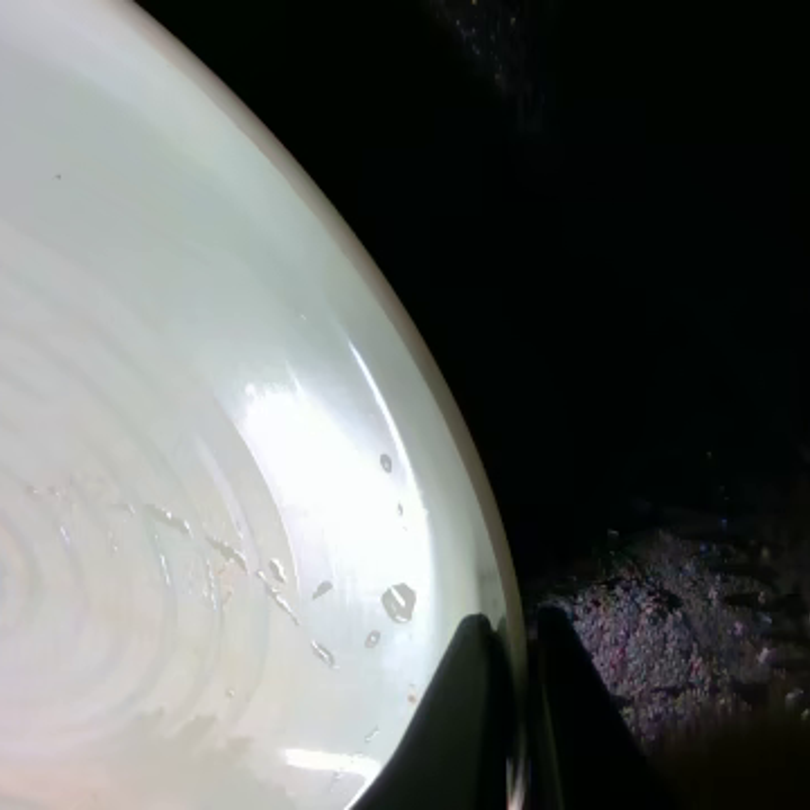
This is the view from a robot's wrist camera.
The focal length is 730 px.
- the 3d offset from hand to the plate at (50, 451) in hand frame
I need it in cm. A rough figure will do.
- 7 cm left, 2 cm up, 2 cm forward.
